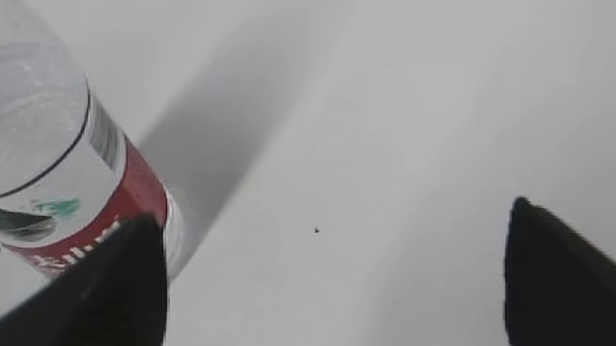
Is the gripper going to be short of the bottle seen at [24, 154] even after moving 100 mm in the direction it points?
no
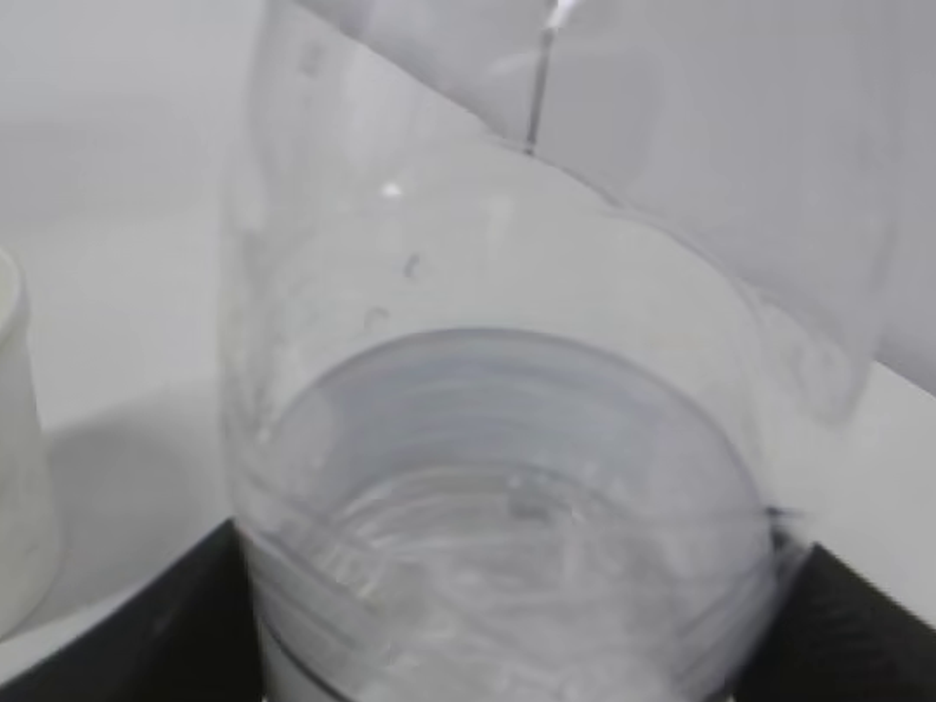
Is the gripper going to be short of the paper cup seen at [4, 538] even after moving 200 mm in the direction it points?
no
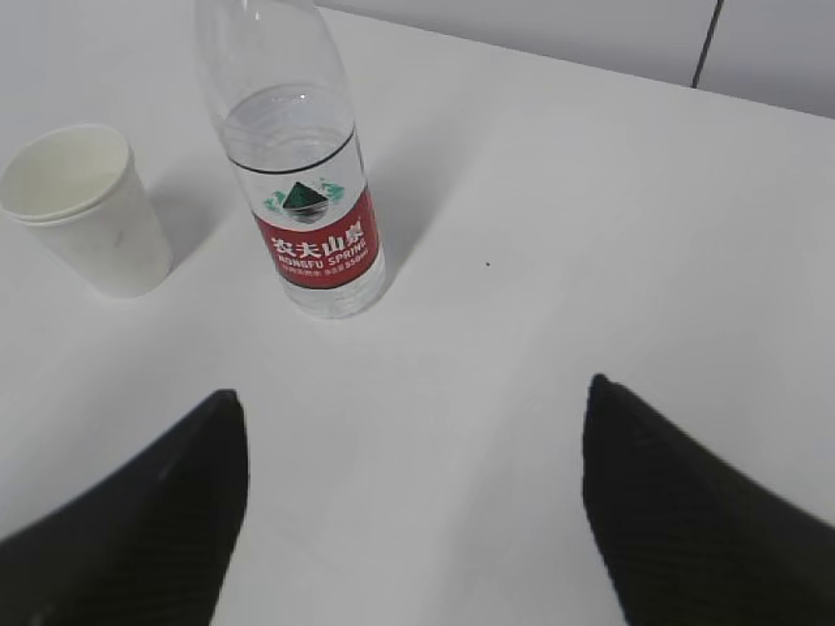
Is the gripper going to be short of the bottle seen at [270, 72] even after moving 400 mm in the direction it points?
no
